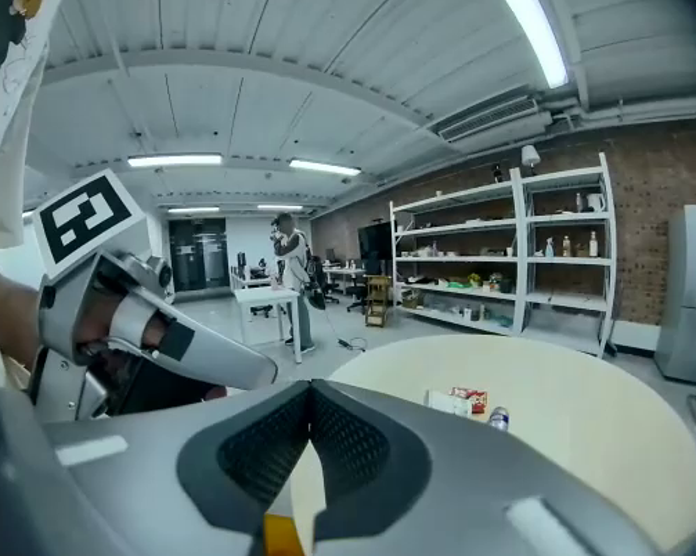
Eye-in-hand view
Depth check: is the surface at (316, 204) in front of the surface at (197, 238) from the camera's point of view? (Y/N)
N

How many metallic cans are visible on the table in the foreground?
One can.

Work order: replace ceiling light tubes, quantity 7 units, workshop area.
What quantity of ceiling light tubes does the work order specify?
7 units.

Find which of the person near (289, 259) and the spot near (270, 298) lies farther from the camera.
person

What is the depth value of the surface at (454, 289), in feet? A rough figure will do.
9

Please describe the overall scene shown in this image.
The image shows a spacious indoor workspace with a white ceiling, bright tube lights and a brick wall lined with white shelving. A pale table holding a few small items stands in the foreground beside a gripper, and a person stands near a white table farther back.

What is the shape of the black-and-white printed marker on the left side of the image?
The printed marker is square.

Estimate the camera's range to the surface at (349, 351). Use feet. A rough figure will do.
8

